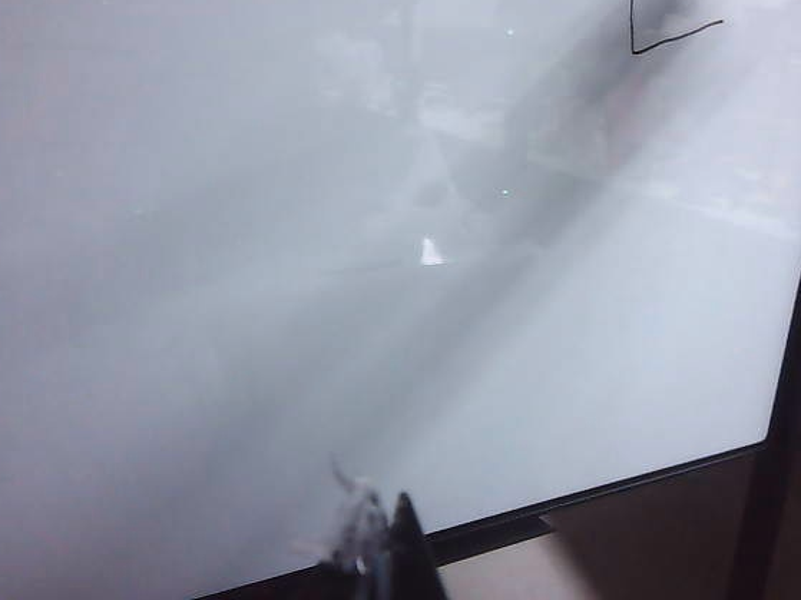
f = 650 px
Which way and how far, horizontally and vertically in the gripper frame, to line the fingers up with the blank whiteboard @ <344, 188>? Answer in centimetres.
Move 7.1 cm left and 10.8 cm down.

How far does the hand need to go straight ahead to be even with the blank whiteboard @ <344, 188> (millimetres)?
380 mm from the fingertips.

